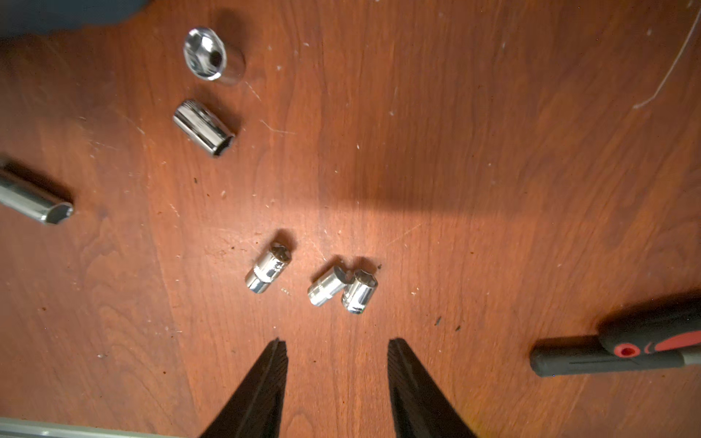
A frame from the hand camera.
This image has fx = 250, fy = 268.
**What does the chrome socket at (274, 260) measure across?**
The true width of the chrome socket at (274, 260) is 1.5 cm.

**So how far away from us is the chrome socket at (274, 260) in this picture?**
The image puts the chrome socket at (274, 260) at a depth of 14.3 cm.

